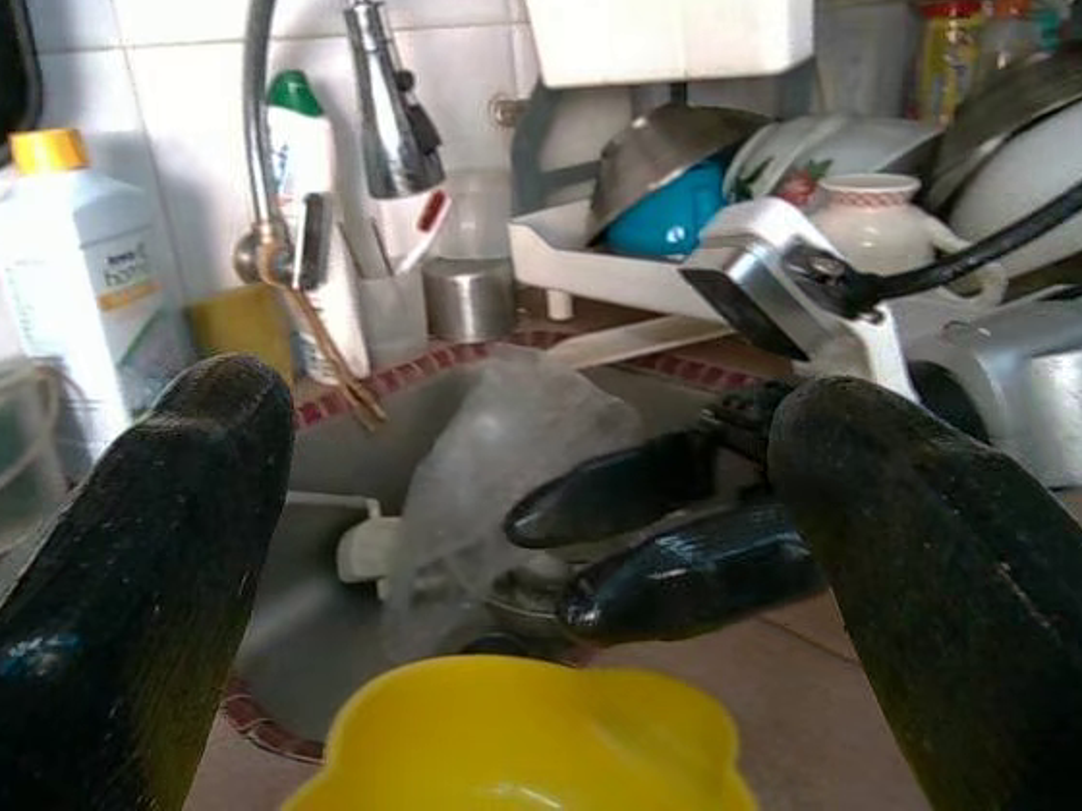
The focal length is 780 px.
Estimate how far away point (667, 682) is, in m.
0.244
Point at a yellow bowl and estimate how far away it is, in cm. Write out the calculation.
Position in the image: (524, 738)
Opposite edges: (331, 732), (737, 732)
Size in the image = 737 − 331 = 406 px
Actual size ≈ 11.1 cm
Distance = focal length × actual size ÷ size in the image = 780 × 11.1 ÷ 406 = 21.3 cm
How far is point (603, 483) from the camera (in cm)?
27.7
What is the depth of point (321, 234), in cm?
58.1
